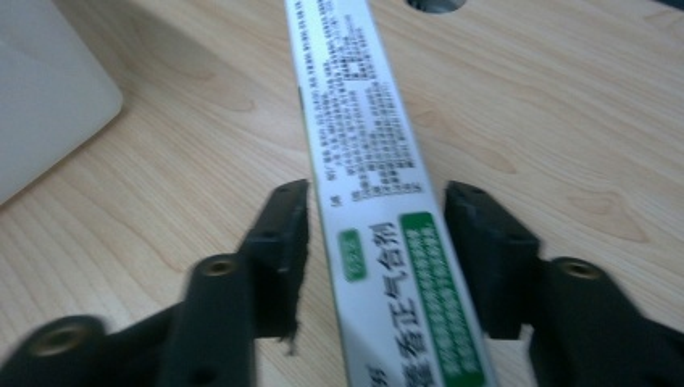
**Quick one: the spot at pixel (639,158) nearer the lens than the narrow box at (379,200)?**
No.

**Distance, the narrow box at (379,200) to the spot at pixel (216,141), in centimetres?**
~14.2 centimetres.

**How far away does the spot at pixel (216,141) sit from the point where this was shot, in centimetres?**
~20.7 centimetres.

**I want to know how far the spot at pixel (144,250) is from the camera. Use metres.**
~0.177 metres.

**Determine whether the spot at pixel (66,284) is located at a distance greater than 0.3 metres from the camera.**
No.

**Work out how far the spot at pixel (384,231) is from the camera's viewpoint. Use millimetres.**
~93 millimetres.

